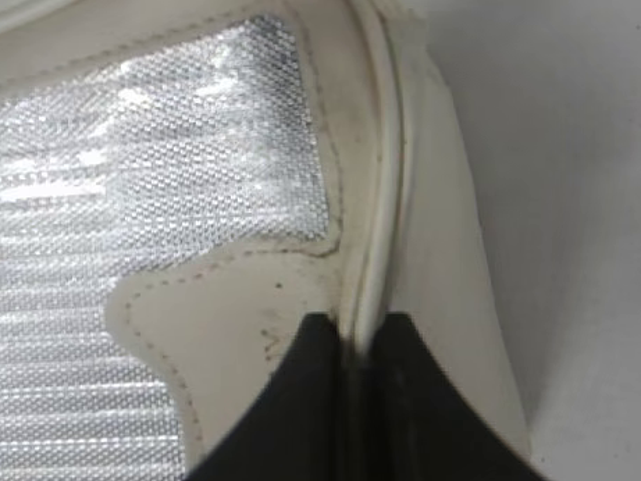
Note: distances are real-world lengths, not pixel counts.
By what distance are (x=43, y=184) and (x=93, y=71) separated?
3.8 centimetres

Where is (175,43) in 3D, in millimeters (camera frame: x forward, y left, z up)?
(192, 40, 55)

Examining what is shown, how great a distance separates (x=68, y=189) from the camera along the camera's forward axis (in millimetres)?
208

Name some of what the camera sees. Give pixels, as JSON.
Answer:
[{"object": "zipper", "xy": [366, 284]}]

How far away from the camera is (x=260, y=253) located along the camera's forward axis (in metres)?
0.195

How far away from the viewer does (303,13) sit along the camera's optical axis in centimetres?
18.4

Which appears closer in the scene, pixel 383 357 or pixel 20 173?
pixel 383 357

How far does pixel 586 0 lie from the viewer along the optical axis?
0.729 ft

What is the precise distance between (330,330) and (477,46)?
0.157m

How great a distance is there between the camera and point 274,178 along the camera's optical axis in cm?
19.1

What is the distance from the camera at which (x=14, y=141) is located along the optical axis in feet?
0.689

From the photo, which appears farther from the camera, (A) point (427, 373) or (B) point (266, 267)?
(B) point (266, 267)

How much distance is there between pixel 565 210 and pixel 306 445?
181 mm

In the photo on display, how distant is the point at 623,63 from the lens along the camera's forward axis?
221 mm

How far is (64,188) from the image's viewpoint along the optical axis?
0.209 meters

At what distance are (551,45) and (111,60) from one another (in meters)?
0.141

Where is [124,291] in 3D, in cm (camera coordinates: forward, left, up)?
(20.8, 5.8, -1.5)
